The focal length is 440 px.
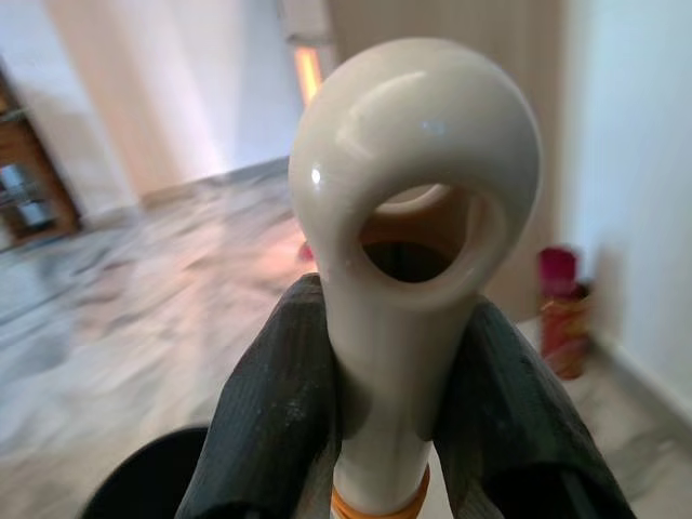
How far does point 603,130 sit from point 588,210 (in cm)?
16.1

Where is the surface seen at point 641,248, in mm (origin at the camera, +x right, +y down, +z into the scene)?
(520, -15, 781)

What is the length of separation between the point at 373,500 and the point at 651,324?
0.897 m

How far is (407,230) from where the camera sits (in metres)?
0.064

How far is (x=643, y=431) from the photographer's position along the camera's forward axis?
0.839 m

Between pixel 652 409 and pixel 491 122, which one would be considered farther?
pixel 652 409

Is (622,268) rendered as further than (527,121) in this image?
Yes

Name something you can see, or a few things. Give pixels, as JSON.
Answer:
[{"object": "cream broom handle", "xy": [416, 162]}]

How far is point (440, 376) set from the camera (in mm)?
67

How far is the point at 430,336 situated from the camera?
60mm

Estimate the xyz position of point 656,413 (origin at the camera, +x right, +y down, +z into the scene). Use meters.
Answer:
(0.583, 0.297, 0.832)

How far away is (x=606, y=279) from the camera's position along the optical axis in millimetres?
890

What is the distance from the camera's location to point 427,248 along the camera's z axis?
6.4 centimetres

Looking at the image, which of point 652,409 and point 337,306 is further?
point 652,409

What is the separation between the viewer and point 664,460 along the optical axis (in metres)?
0.797

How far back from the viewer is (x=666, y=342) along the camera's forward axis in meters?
0.781

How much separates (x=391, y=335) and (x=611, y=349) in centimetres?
103.8
